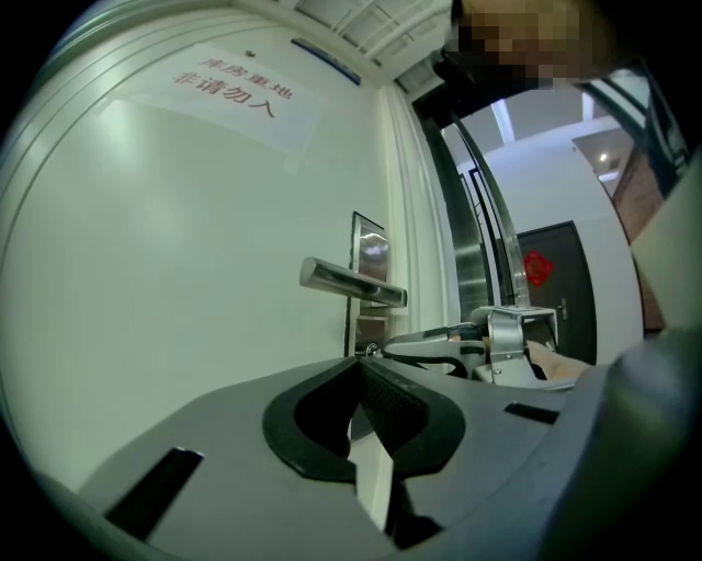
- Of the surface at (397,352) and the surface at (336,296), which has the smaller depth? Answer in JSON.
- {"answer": "surface at (397,352)"}
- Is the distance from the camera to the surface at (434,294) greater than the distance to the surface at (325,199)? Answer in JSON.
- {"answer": true}
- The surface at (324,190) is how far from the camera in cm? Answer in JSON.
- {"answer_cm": 21.4}
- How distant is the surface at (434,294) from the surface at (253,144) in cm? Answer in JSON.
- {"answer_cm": 35.6}
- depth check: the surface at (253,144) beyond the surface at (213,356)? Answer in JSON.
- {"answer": true}
